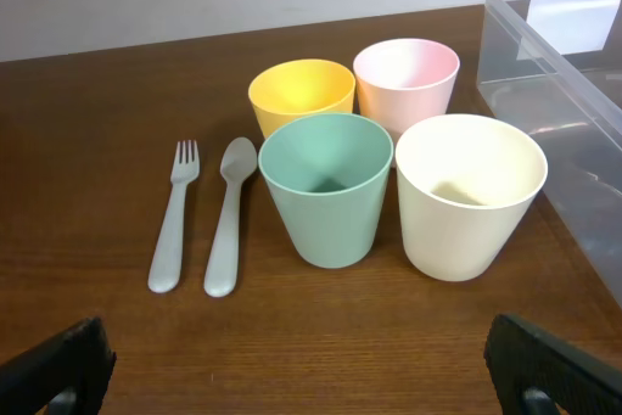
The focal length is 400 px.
Query: To make space for a caption beside the yellow cup seen at x=306, y=87, away from the pink cup seen at x=405, y=68, should the image be padded on the left or right edge?
Result: left
Query: Would tapping the container seen at x=576, y=37 from the right move it closer to the middle of the image?
Result: yes
Query: Suppose the frame gets spun around a half turn. Would the pink cup seen at x=405, y=68 then be to the left or right of the yellow cup seen at x=306, y=87?
Result: left
